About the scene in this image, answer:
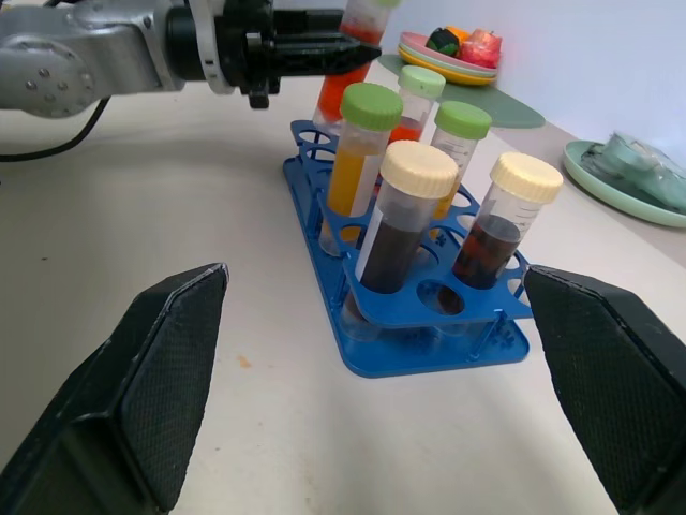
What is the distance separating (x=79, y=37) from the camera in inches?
9.90

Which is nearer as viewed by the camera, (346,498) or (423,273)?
(346,498)

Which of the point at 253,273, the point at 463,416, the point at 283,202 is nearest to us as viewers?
the point at 463,416

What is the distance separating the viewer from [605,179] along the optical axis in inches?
20.14

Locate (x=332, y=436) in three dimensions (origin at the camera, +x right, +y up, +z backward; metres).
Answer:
(-0.003, -0.086, -0.200)

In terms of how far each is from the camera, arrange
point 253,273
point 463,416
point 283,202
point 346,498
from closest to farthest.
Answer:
point 346,498 → point 463,416 → point 253,273 → point 283,202

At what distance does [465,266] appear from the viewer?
24.1cm

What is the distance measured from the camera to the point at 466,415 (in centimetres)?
22.6

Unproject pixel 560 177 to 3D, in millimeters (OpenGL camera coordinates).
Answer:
(108, 38, -207)

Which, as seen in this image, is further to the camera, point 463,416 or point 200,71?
point 200,71

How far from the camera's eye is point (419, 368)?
239mm

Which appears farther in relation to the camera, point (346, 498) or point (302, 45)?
point (302, 45)

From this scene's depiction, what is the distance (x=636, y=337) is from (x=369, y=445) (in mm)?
159

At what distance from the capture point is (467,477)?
0.198m

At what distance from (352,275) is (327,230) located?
66mm

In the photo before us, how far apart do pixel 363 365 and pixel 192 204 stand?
0.589 ft

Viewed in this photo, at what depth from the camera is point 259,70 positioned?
279 millimetres

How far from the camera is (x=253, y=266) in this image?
0.280 metres

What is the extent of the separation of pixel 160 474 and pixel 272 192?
0.302 metres

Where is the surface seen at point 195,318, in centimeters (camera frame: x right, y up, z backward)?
(-2.7, -1.2, -8.0)

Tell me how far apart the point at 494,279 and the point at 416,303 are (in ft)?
0.173

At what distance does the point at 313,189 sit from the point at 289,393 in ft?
0.453

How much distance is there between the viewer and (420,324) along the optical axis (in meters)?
0.212
